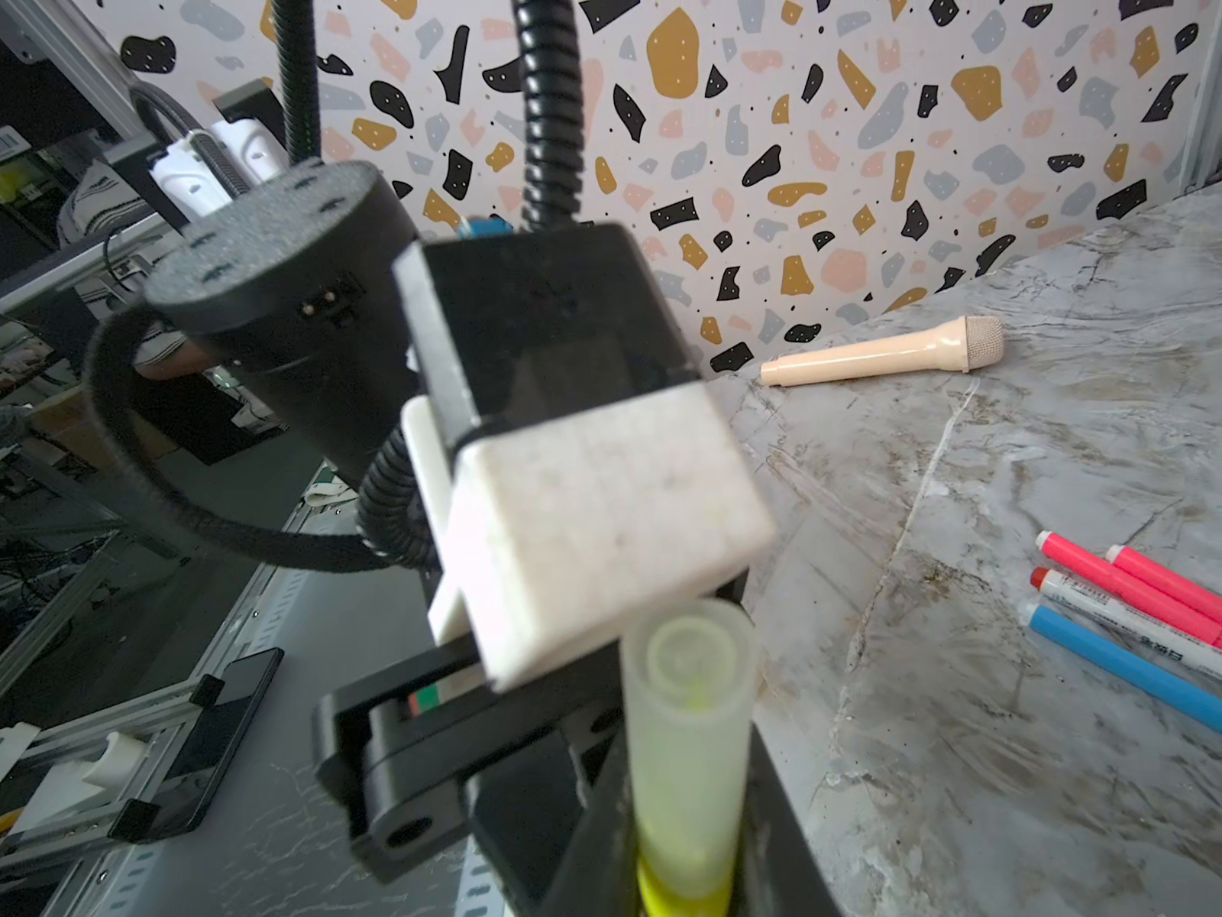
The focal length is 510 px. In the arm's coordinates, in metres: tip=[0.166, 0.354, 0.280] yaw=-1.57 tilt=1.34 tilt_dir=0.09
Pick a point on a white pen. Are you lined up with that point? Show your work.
White pen: pixel (1068, 590)
Going straight down, the gripper lands at: (691, 749)
Error right in the image: about 0.168 m
Error up in the image: about 0.160 m
Image right, in the arm's axes = (cos(yaw), sin(yaw)) = (cos(-1.57), sin(-1.57)) = (0.001, -1.000)
Image up, in the arm's axes = (-sin(yaw), cos(yaw)) = (1.000, 0.001)
Move = error right * image right + error up * image up = 0.168 * (0.001, -1.000) + 0.160 * (1.000, 0.001) = (0.160, -0.168) m
New position = tip + move = (0.166, 0.354) + (0.160, -0.168) = (0.326, 0.186) m
Distance to move = sqrt(0.160^2 + (-0.168)^2) = 0.232 m
Lined up (within 0.02 m)? 0.232 >= 0.02, so no
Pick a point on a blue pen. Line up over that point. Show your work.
Blue pen: pixel (1093, 647)
Going straight down, the gripper lands at: (691, 749)
Error right in the image: about 0.165 m
Error up in the image: about 0.126 m
Image right, in the arm's axes = (cos(yaw), sin(yaw)) = (cos(-1.57), sin(-1.57)) = (0.001, -1.000)
Image up, in the arm's axes = (-sin(yaw), cos(yaw)) = (1.000, 0.001)
Move = error right * image right + error up * image up = 0.165 * (0.001, -1.000) + 0.126 * (1.000, 0.001) = (0.126, -0.165) m
New position = tip + move = (0.166, 0.354) + (0.126, -0.165) = (0.292, 0.189) m
Distance to move = sqrt(0.126^2 + (-0.165)^2) = 0.208 m
Lined up already (within 0.02 m)? 0.208 >= 0.02, so no
